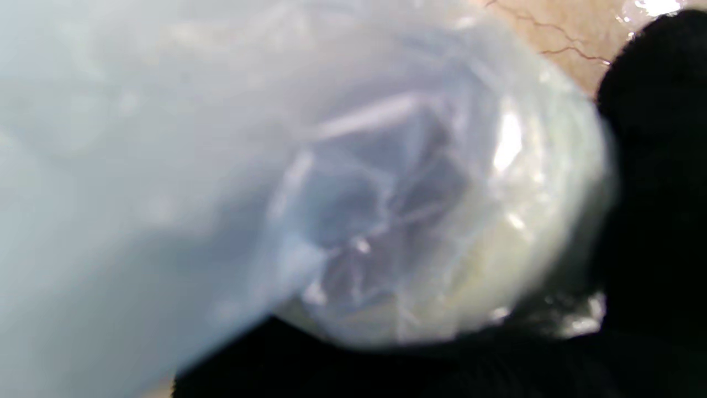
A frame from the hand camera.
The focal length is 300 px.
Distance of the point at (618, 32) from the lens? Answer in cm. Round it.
17 cm
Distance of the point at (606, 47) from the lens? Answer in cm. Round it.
17 cm
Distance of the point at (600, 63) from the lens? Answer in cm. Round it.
17 cm
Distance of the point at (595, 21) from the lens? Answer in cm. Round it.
16 cm
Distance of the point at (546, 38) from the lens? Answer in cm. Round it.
15 cm
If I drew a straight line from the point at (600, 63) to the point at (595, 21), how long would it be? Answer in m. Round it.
0.02 m
